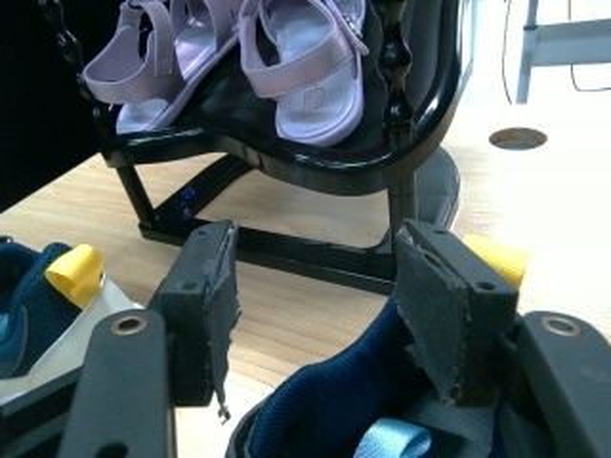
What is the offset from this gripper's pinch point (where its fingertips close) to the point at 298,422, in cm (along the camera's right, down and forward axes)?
(-0.4, 5.6, 2.0)

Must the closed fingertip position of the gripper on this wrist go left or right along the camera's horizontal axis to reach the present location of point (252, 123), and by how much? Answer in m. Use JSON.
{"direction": "left", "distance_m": 0.037}

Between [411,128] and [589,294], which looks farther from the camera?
[589,294]

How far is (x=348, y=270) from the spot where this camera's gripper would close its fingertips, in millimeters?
180

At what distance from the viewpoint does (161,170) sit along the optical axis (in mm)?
508

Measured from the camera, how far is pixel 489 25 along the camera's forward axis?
6.270 feet

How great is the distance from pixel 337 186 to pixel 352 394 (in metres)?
0.110

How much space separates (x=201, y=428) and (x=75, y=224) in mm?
311

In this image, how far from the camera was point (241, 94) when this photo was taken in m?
0.300

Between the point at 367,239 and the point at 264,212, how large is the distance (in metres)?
0.107

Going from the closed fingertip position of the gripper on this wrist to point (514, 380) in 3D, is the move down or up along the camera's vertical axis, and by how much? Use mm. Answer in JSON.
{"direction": "down", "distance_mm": 18}

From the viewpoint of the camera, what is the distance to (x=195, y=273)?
0.078 m

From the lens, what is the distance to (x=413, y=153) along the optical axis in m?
0.218

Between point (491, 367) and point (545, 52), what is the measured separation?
1.748 m

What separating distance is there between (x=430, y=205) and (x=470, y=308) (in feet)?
0.880

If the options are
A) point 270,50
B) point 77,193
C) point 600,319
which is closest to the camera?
point 600,319

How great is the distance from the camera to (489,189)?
354mm

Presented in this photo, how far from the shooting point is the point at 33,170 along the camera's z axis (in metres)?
1.019

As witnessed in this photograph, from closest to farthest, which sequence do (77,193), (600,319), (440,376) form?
(440,376), (600,319), (77,193)

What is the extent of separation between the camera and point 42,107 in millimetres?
1023

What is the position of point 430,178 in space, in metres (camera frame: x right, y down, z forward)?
(0.106, -0.043, 0.361)

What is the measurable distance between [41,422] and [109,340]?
0.016 meters

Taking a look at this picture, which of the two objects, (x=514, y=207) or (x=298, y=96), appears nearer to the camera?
(x=298, y=96)

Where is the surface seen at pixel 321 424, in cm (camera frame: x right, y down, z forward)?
(0.6, 6.8, 14.5)

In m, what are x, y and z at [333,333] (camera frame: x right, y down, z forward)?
(0.017, 0.065, 0.262)

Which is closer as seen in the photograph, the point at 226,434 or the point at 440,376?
the point at 440,376

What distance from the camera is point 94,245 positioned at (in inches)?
15.66
